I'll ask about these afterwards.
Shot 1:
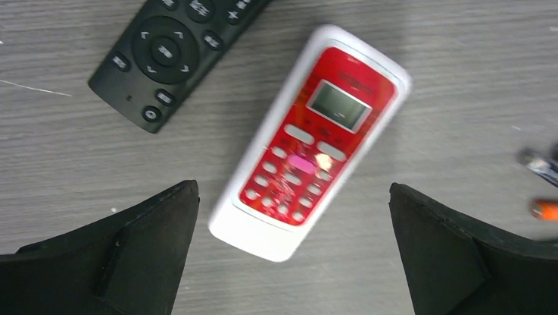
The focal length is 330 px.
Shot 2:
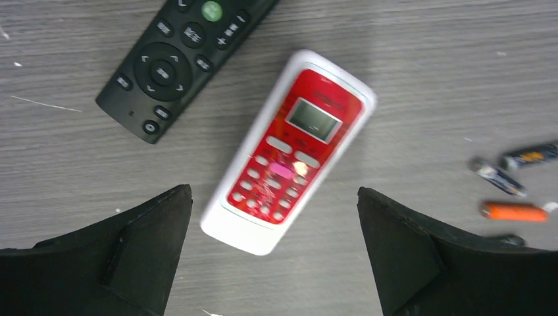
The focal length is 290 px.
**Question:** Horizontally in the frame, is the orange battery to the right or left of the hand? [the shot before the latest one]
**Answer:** right

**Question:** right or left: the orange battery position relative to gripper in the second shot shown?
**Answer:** right

